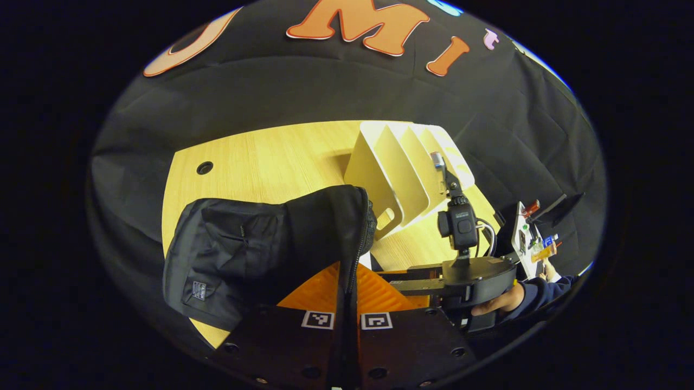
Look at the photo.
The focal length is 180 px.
The surface at [279, 216] and the surface at [225, 254] sit about 129 mm from each other.
The surface at [432, 101] and the surface at [278, 246] sit about 881 mm from each other.
The surface at [277, 288] and the surface at [269, 255] sit about 66 mm from each other.
